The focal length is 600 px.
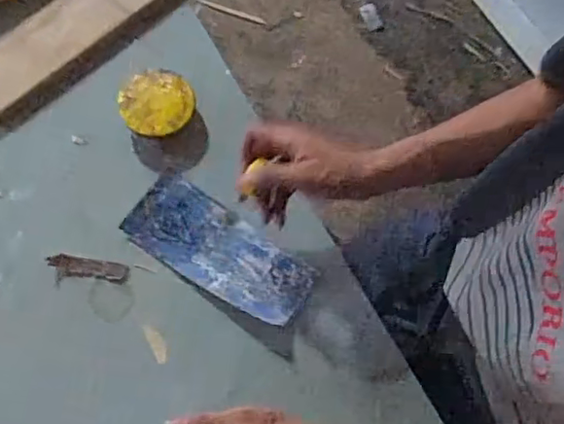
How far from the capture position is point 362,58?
179.1 centimetres

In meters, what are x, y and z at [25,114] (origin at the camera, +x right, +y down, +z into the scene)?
(-0.292, -0.111, 0.688)

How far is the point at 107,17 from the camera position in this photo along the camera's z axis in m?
0.741

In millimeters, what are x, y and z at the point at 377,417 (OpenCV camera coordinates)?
(96, 206, 604)

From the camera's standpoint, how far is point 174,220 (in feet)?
2.167

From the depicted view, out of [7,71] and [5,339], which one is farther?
[7,71]

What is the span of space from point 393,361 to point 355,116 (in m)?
1.208

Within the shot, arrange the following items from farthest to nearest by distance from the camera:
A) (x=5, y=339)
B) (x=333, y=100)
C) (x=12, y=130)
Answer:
(x=333, y=100)
(x=12, y=130)
(x=5, y=339)

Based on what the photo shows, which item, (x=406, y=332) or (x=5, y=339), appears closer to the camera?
(x=5, y=339)

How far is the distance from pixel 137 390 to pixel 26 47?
419 mm

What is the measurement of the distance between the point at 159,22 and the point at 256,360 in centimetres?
41.1

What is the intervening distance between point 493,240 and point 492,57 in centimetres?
145.9

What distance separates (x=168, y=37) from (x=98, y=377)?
1.315 feet

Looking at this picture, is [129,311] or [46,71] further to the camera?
[46,71]

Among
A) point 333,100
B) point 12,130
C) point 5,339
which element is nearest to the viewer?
point 5,339

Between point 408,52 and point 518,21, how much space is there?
409 mm

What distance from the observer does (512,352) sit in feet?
1.293

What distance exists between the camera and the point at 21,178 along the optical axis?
2.205 feet

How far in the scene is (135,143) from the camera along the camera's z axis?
26.97 inches

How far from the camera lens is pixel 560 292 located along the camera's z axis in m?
0.348

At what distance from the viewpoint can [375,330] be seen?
2.075ft

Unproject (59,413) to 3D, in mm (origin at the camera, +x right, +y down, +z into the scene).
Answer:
(-220, 199, 597)

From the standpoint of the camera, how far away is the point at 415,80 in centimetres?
173.4
